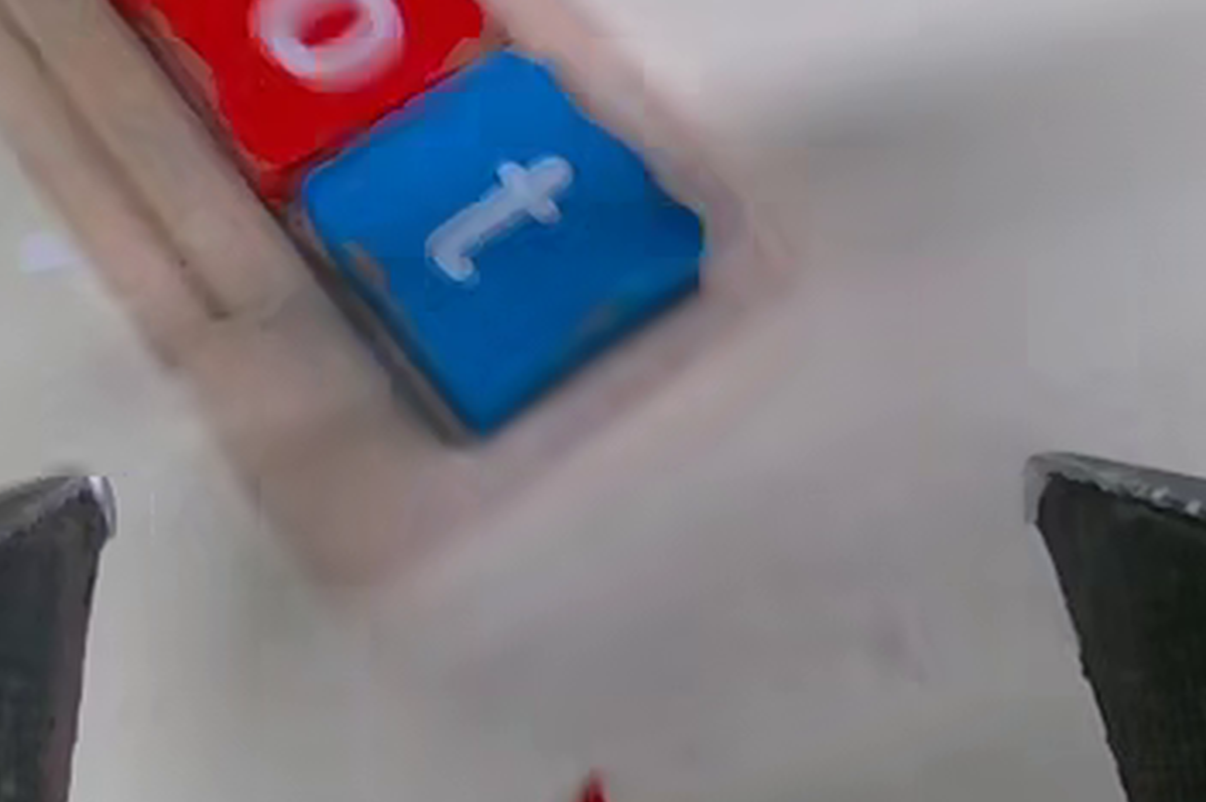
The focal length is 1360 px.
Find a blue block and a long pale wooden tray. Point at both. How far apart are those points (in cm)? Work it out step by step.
Blue block: at (498, 231), depth ≈ 14.4 cm
Long pale wooden tray: at (347, 471), depth ≈ 15.0 cm
Gap in the image plane ≈ 3.1 cm
Depth gap = 15.0 - 14.4 = 0.6 cm
Straight-line distance = sqrt(gap in the image plane^2 + depth gap^2) = sqrt(3.1^2 + 0.6^2) = 3.2 cm
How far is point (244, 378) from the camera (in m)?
0.15
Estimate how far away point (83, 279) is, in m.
0.16
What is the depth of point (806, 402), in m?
0.15
